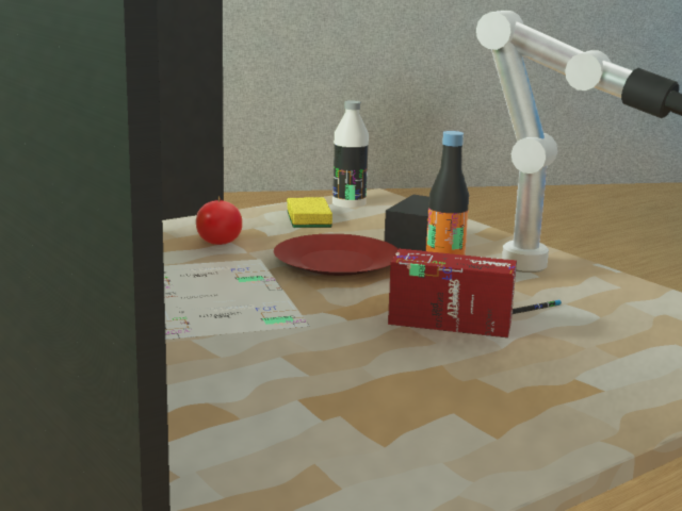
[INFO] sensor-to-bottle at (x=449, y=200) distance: 5 ft.
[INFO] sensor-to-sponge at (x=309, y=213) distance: 6 ft.
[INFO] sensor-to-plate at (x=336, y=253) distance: 5 ft.
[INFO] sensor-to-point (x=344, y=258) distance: 5 ft.
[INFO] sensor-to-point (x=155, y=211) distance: 2 ft.
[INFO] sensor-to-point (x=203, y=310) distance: 4 ft.
